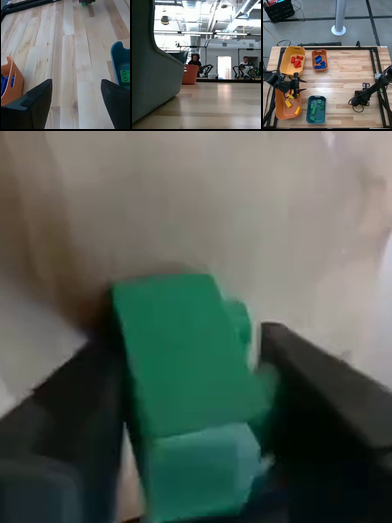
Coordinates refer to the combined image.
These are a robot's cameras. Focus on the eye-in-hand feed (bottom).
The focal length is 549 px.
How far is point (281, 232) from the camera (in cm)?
11.7
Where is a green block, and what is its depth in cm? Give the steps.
Position in the image: (180, 379)
Edge pixels: (182, 273), (217, 515)
Span in pixels = √((217 - 182)² + (515 - 273)²) = 245 px
True span ≈ 4.3 cm
Distance = focal length · true span / span in pixels = 549 · 4.3 / 245 = 9.6 cm
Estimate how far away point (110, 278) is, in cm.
10.9
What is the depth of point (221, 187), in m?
0.102
